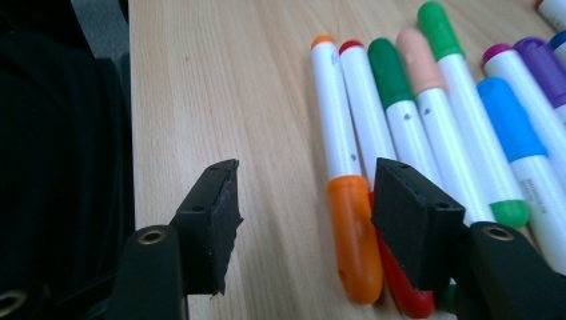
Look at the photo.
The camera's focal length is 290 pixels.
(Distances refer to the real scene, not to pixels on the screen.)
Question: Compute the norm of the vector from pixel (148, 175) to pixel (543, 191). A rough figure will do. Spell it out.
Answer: seventeen centimetres

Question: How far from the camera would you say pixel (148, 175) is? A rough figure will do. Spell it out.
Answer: fourteen centimetres

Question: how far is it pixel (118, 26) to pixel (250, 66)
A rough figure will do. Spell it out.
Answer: one hundred twenty-seven centimetres

